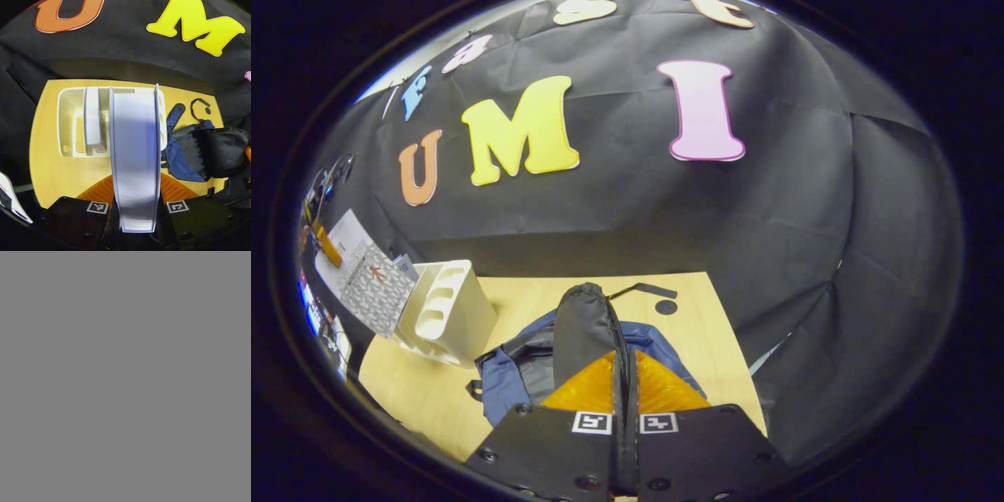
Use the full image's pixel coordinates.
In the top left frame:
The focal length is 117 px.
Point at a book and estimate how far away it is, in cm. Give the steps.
Pixel: (135, 155)
Edge pixels: (111, 160), (160, 159)
Size in pixels = sqrt((160 - 111)^2 + (160 - 159)^2) = 49 px
Physical size ≈ 4.2 cm
Depth = focal length * physical size / size in pixels = 117 * 4.2 / 49 = 10.0 cm
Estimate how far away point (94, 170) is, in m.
0.40
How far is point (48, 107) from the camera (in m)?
0.42
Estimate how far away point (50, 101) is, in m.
0.43
